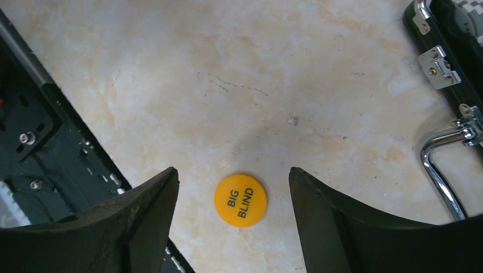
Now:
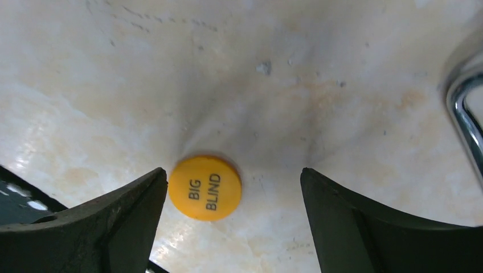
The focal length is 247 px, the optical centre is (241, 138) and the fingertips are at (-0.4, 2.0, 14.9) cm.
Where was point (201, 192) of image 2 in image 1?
[237, 201]
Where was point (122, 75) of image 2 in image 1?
[205, 113]
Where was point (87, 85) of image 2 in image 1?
[183, 116]
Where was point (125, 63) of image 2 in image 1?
[209, 107]
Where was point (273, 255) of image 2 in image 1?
[283, 272]
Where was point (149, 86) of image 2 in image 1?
[219, 122]
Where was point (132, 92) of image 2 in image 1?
[208, 124]
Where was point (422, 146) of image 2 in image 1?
[406, 192]
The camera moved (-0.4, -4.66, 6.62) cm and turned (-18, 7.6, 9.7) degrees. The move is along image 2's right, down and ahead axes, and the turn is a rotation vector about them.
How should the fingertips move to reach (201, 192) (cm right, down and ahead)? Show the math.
Same point in image 1: (237, 201)
Lens distortion: small
With the camera's turn undone = (237, 201) rotated by (18, -7.6, -9.7) degrees = (208, 125)
Disparity in y = 125 - 192 = -67 px
Pixels from centre = 125 - 138 = -13 px
Depth = (focal length × move down - pixels from centre × move ahead) / disparity = (247 × (-4.66) - (-13) × 6.62) / (-67) = (-1151.02 - (-86.06)) / (-67) = -1064.96 / (-67) = 15.9 cm
Right of the camera = (x - centre x) × depth / focal length = (201 - 241) × 15.9 / 247 = -2.6 cm
Down from the camera = (y - centre y) × depth / focal length = (192 - 138) × 15.9 / 247 = 3.5 cm
From the fingertips = (right, down, depth) - fingertips = (-2.6, 3.5, 15.9) - (-0.4, 2.0, 14.9) = (-2.2, 1.5, 1.0) cm
Between the fingers? maybe
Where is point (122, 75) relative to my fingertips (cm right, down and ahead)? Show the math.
Same point in image 1: (205, 113)
Lens distortion: small
With the camera's turn undone = (205, 113) rotated by (18, -7.6, -9.7) degrees = (155, 38)
Disparity in y = 38 - 75 = -37 px
Pixels from centre = 38 - 138 = -100 px
Depth = (focal length × move down - pixels from centre × move ahead) / disparity = (247 × (-4.66) - (-100) × 6.62) / (-37) = (-1151.02 - (-662)) / (-37) = -489.02 / (-37) = 13.2 cm
Right of the camera = (x - centre x) × depth / focal length = (122 - 241) × 13.2 / 247 = -6.4 cm
Down from the camera = (y - centre y) × depth / focal length = (75 - 138) × 13.2 / 247 = -3.4 cm
From the fingertips = (right, down, depth) - fingertips = (-6.4, -3.4, 13.2) - (-0.4, 2.0, 14.9) = (-6.0, -5.4, -1.7) cm
Between the fingers? no
